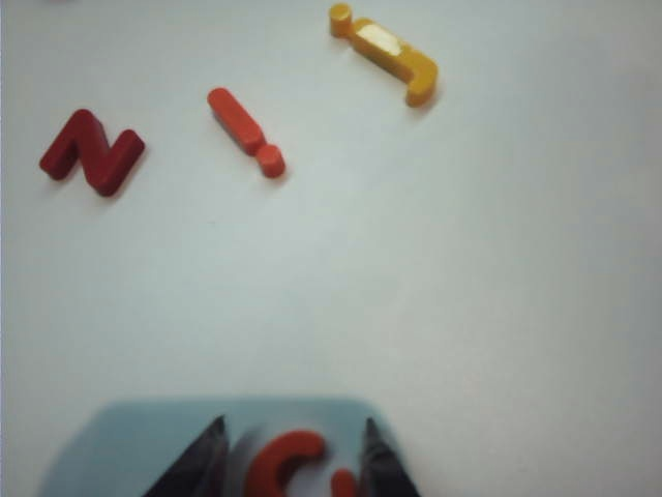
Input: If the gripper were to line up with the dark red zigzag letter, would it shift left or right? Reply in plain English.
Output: Left, I think.
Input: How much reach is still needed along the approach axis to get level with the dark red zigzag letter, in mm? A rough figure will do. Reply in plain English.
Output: Around 67mm to go.
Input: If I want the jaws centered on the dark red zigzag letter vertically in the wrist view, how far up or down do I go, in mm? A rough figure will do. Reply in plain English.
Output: Offset is 41mm up.
